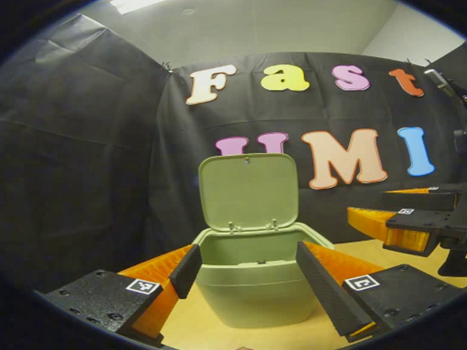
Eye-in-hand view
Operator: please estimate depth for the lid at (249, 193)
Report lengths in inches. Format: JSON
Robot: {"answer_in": 15.4}
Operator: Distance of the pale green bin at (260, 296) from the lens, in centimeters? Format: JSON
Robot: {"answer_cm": 21.9}
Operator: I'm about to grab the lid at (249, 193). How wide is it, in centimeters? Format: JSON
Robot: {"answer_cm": 20.1}
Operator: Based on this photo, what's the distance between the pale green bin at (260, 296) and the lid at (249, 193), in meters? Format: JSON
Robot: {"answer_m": 0.230}
